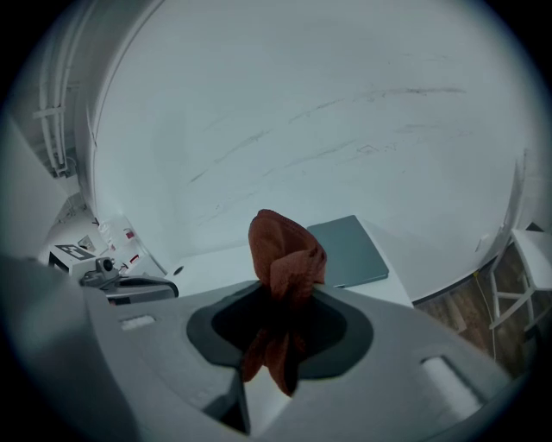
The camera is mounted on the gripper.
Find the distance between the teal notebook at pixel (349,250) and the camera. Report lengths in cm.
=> 25.9 cm.
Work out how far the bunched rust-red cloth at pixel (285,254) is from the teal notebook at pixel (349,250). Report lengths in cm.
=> 22.1 cm.
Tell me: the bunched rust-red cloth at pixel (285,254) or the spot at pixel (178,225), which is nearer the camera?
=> The bunched rust-red cloth at pixel (285,254).
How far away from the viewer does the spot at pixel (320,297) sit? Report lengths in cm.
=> 7.5 cm.
